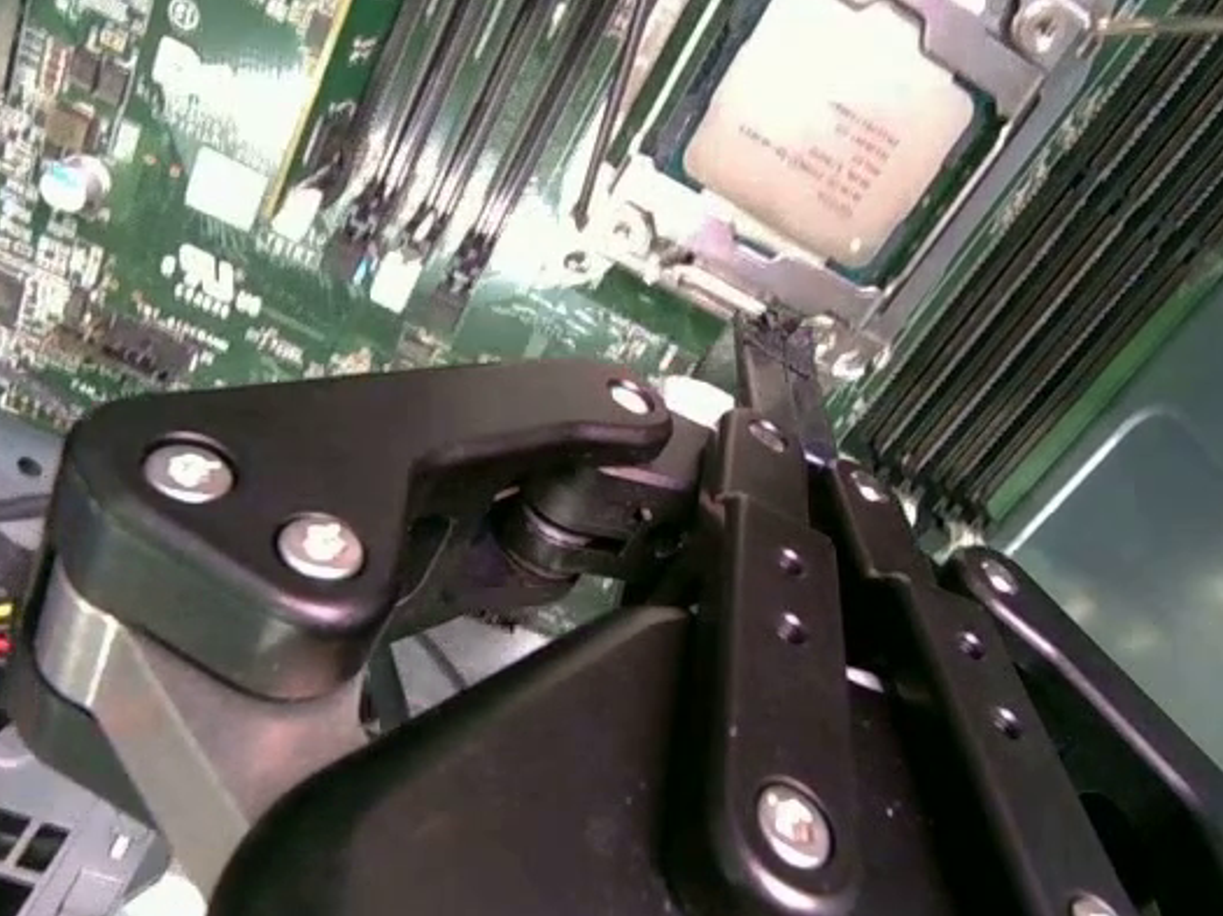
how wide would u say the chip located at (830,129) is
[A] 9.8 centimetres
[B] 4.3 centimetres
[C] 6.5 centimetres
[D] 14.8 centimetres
B
